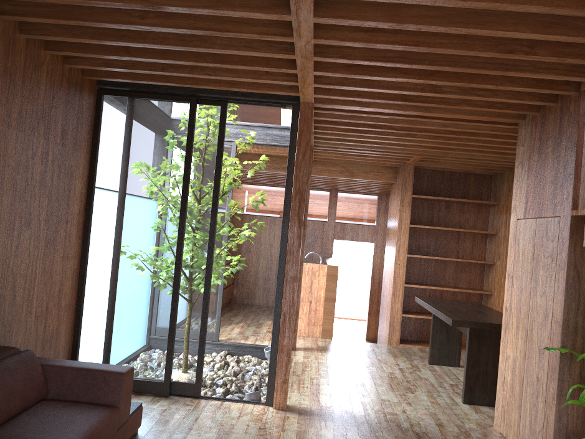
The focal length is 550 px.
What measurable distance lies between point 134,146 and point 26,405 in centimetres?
208

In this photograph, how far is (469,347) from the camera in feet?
15.3

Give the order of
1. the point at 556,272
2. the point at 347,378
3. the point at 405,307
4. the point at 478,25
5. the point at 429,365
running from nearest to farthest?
the point at 478,25
the point at 556,272
the point at 347,378
the point at 429,365
the point at 405,307

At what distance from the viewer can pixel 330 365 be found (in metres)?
5.62

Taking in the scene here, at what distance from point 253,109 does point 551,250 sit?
150 inches

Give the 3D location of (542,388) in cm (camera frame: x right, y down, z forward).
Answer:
(153, 103, 337)

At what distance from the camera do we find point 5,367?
107 inches

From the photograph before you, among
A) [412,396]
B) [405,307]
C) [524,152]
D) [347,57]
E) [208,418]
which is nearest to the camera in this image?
[347,57]

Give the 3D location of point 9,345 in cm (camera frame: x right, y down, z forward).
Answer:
(-169, 75, 329)

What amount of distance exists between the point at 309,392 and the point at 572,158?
270 cm

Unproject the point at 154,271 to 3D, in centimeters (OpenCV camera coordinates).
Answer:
(-105, 39, 419)

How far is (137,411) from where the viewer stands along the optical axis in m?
3.31

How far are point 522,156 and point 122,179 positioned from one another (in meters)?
2.99

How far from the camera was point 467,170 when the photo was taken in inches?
284

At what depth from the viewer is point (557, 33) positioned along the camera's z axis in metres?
2.44

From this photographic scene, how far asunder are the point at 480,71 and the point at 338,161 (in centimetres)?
428

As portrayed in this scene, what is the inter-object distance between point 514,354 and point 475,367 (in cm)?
84

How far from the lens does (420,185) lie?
7.38m

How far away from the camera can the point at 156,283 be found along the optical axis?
13.7 ft

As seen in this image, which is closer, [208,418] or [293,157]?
[208,418]

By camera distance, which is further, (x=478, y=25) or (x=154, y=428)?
(x=154, y=428)

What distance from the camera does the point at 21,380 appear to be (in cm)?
279

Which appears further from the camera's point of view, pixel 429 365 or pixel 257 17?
pixel 429 365
